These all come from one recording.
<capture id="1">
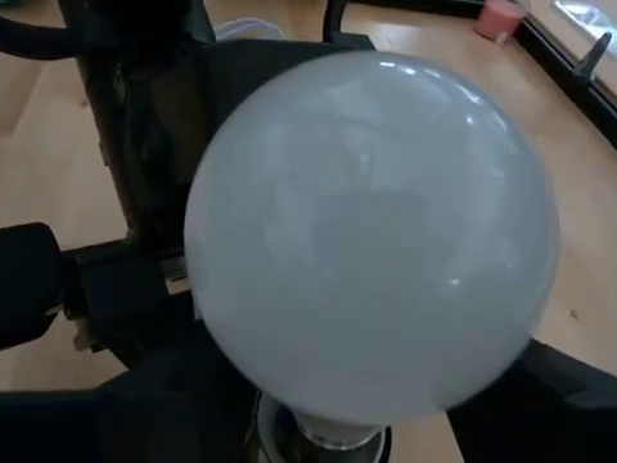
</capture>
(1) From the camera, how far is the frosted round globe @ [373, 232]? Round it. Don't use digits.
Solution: two inches
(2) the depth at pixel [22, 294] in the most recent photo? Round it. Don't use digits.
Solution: four inches
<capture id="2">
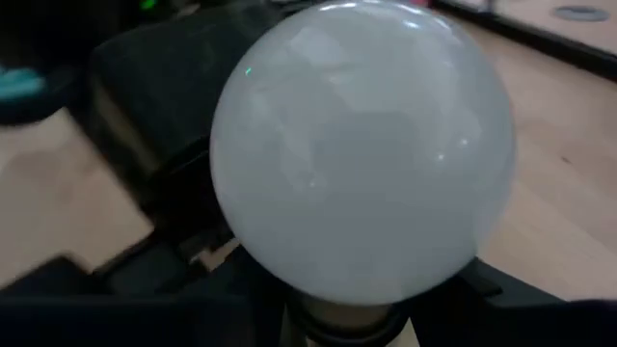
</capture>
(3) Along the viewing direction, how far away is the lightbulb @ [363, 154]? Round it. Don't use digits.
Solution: two inches
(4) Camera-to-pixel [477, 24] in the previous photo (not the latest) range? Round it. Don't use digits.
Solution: twenty inches
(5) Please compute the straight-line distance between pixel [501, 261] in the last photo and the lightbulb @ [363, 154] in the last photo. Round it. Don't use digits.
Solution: seven inches
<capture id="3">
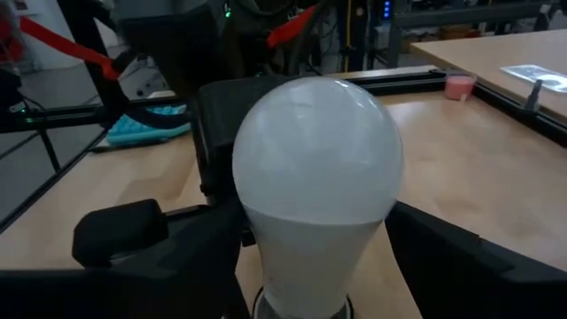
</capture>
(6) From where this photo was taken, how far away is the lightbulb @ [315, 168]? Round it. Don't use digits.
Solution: three inches
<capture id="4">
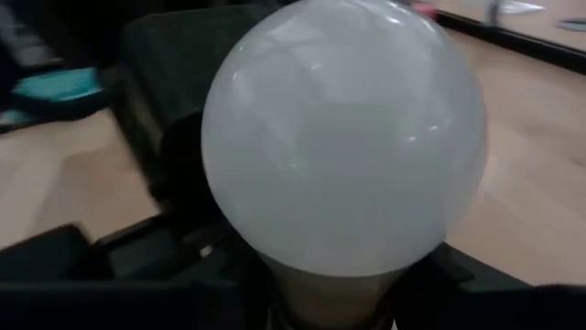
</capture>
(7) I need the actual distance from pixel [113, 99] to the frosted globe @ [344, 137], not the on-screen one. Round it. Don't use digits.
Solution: five inches
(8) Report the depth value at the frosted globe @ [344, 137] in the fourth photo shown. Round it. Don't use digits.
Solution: two inches
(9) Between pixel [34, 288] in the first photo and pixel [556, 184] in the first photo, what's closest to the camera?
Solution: pixel [34, 288] in the first photo
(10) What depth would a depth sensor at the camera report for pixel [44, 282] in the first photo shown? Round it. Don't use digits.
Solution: four inches
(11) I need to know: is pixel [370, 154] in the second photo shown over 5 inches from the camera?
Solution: no
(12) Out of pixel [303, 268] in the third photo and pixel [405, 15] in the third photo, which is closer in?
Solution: pixel [303, 268] in the third photo
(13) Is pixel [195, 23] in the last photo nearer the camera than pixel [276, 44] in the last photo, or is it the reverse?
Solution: pixel [276, 44] in the last photo
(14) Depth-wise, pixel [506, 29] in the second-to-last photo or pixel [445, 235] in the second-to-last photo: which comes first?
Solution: pixel [445, 235] in the second-to-last photo
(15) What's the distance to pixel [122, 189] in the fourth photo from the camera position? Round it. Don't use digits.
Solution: eleven inches
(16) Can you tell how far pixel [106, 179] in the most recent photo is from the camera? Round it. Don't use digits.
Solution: eleven inches
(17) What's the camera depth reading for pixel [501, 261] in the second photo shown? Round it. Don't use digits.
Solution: eight inches
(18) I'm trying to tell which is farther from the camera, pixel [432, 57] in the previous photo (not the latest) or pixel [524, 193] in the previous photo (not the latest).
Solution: pixel [432, 57] in the previous photo (not the latest)
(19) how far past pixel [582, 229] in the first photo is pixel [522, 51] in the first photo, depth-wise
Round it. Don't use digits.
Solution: seven inches
